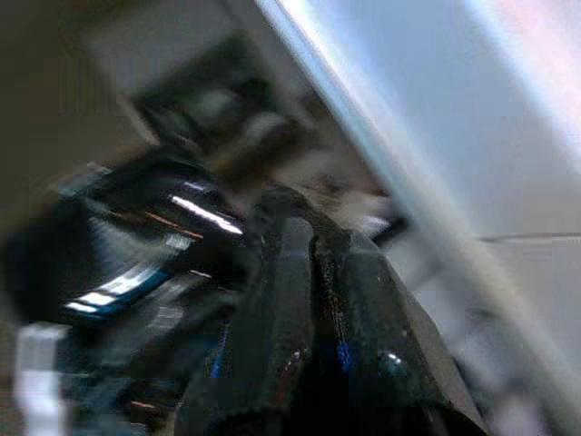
The distance between the camera and the surface at [522, 74] comes out to 0.225 m.
The surface at [407, 173] appears at a camera distance of 0.349 m.
The distance between the lens and the surface at [402, 161] is 0.345 m.
The estimated depth of the surface at [283, 257] from the camera is 0.069 m.
In camera coordinates, the surface at [571, 225] has a depth of 0.230 m.
